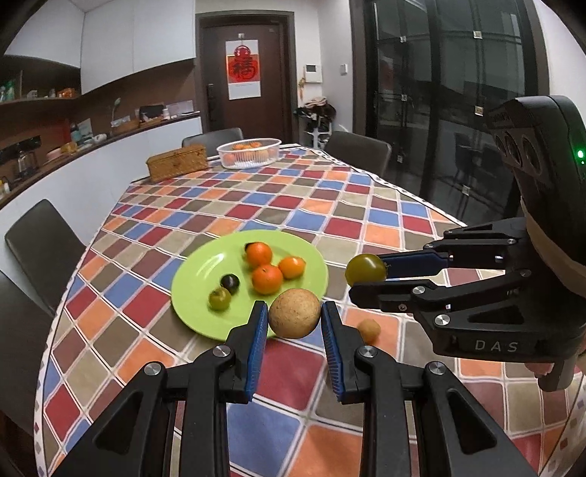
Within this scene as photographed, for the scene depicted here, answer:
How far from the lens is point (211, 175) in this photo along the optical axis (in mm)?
795

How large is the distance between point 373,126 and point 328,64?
839mm

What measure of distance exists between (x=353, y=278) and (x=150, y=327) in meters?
0.270

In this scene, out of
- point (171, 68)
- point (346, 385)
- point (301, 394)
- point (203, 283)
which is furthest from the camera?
point (171, 68)

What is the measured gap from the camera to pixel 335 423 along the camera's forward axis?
0.161 m

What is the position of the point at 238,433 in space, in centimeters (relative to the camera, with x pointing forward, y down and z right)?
(15.3, 17.6, -5.0)

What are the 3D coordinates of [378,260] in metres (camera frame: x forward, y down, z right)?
(0.150, 0.014, 0.058)

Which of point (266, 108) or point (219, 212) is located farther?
point (266, 108)

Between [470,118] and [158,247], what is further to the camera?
[470,118]

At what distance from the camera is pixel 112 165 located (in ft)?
4.692

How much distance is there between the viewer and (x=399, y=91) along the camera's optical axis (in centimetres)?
139.0

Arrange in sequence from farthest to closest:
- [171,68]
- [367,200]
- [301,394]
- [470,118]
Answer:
[171,68] > [470,118] > [367,200] > [301,394]

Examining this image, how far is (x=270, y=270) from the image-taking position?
29.5cm

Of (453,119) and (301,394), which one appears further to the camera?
(453,119)

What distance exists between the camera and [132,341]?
23.3 centimetres

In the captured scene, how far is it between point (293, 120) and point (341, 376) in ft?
8.187

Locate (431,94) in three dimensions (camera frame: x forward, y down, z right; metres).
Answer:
(1.131, -0.964, 0.908)

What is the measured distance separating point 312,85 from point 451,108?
58.90 inches

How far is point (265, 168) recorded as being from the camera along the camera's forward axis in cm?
81.5

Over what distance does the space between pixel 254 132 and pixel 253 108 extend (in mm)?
270

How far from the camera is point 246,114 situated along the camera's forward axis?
214.8 cm

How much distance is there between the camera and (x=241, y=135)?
124.1cm

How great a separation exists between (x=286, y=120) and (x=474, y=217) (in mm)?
2011
